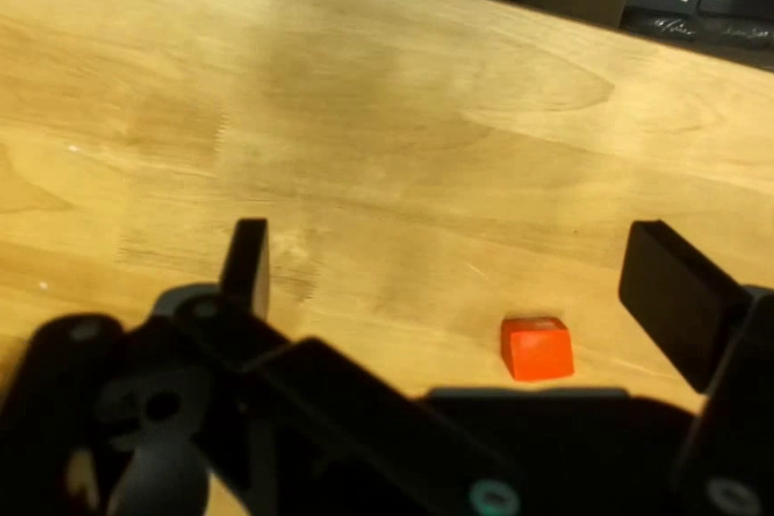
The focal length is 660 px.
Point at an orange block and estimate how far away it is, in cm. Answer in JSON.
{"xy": [532, 337], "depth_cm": 44.3}
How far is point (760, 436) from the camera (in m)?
0.077
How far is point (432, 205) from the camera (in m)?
0.430
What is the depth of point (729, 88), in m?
0.398
